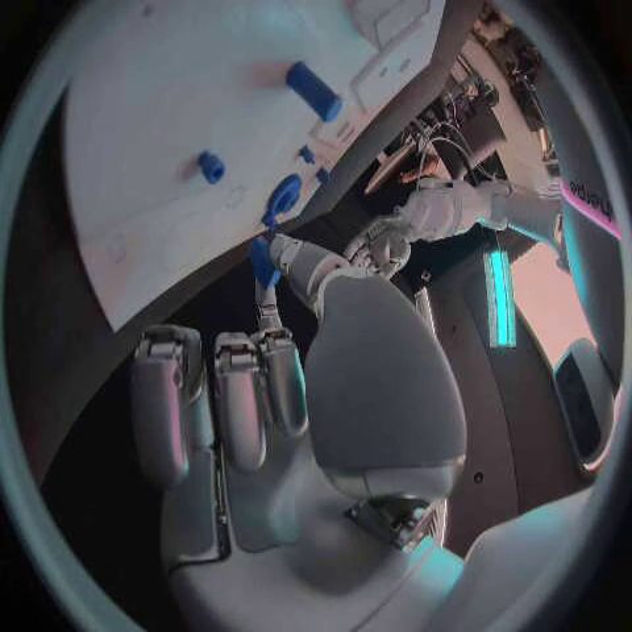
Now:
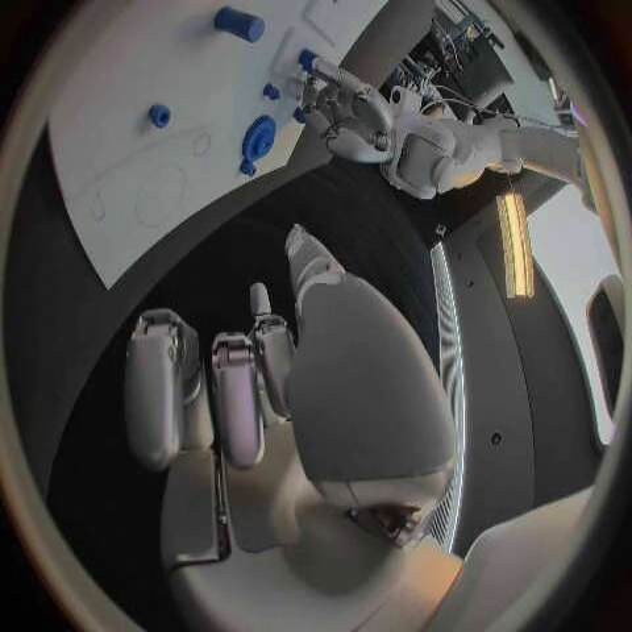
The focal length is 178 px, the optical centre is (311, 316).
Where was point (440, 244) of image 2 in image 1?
[425, 289]
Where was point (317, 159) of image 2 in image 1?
[322, 210]
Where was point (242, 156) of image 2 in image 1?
[267, 209]
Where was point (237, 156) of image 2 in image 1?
[262, 208]
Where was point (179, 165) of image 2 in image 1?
[210, 214]
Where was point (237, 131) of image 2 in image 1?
[269, 185]
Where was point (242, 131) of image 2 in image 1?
[273, 186]
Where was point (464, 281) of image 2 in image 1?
[447, 326]
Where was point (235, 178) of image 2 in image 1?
[254, 228]
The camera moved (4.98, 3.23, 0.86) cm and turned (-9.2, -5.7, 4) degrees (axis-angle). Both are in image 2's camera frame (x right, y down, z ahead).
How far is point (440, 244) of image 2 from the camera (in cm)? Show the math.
In image 1: (425, 289)
Lens distortion: too large to triangulate
Estimated depth ≈ 221.3 cm
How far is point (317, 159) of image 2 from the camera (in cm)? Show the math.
In image 1: (322, 210)
Lens distortion: too large to triangulate
Estimated depth ≈ 53.6 cm
